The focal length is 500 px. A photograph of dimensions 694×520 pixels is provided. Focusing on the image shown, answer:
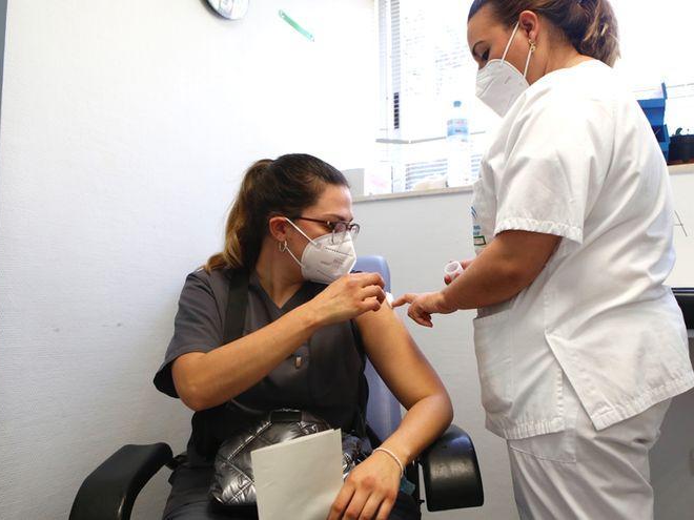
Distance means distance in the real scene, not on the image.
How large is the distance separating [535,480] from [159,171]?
125cm

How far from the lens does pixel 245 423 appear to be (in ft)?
3.50

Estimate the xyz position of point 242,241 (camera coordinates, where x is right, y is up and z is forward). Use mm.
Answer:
(-255, 46, 1253)

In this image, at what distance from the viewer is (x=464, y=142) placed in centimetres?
202

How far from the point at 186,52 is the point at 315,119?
2.34ft

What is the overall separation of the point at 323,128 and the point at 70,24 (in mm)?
1123

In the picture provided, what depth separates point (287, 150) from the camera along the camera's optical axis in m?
2.02

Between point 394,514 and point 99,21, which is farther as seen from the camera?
point 99,21

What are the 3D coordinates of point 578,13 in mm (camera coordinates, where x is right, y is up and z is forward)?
(444, 473, 929)

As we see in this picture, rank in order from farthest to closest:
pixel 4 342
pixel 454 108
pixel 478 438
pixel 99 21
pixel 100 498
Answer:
1. pixel 454 108
2. pixel 478 438
3. pixel 99 21
4. pixel 4 342
5. pixel 100 498

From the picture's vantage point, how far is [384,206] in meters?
1.90

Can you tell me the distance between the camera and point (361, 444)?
1.05 metres

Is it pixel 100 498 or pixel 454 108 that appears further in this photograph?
pixel 454 108

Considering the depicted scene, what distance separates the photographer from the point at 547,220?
0.76 meters

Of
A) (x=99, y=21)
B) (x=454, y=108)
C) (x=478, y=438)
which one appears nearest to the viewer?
(x=99, y=21)

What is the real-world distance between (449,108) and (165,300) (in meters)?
1.52

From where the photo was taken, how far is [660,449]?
1.55 metres

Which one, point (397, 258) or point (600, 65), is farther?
point (397, 258)

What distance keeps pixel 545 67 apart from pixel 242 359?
2.67 ft

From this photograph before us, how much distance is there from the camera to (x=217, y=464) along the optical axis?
952 millimetres

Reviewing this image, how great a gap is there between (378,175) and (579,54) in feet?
3.86

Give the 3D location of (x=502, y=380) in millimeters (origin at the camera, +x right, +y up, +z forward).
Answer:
(278, -216, 878)

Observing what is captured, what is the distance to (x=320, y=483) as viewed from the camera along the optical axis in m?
0.81
